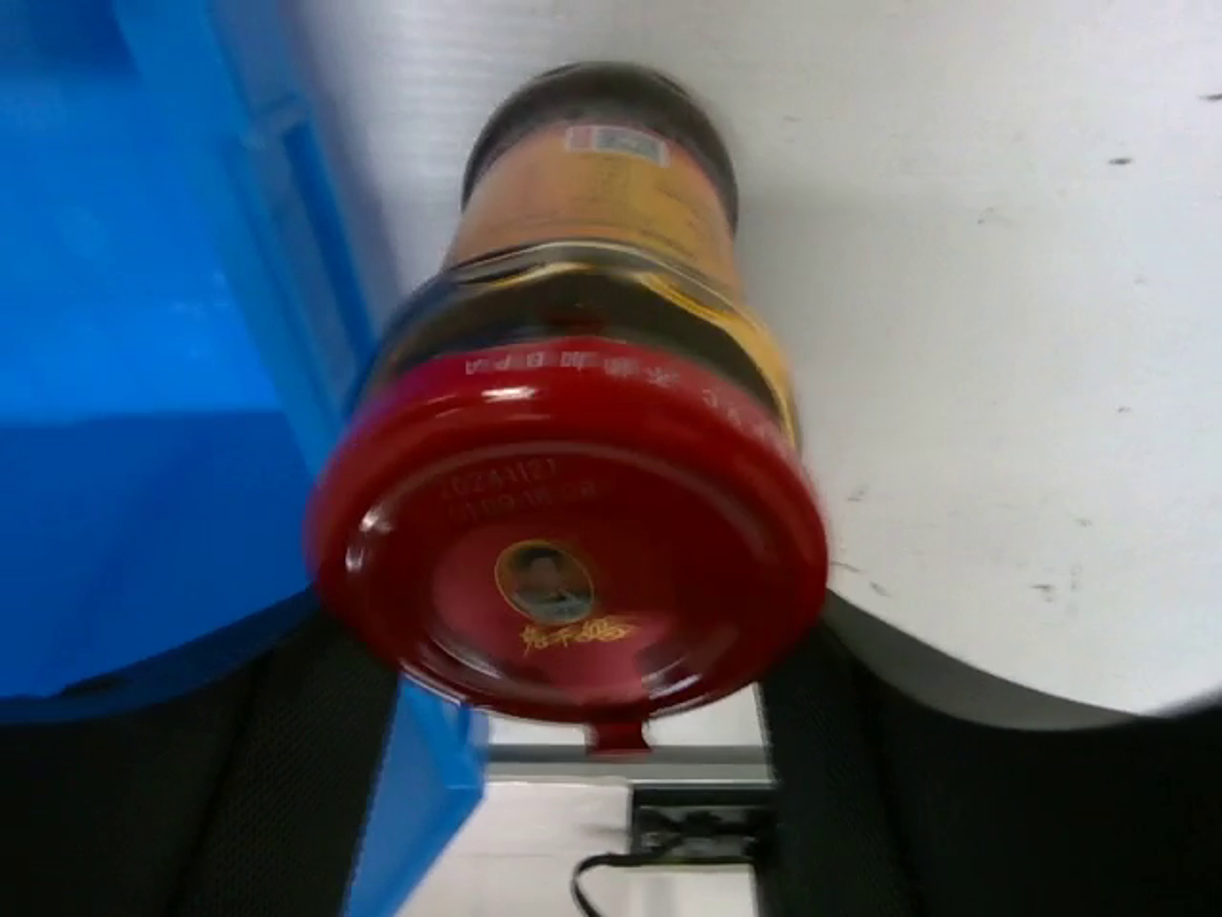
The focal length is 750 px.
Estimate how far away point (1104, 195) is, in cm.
19.4
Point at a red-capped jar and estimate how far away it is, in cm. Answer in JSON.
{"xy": [566, 524], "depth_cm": 8.8}
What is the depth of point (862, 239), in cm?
20.3
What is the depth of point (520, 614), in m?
0.099
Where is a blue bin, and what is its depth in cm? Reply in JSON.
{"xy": [188, 335], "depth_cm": 22.0}
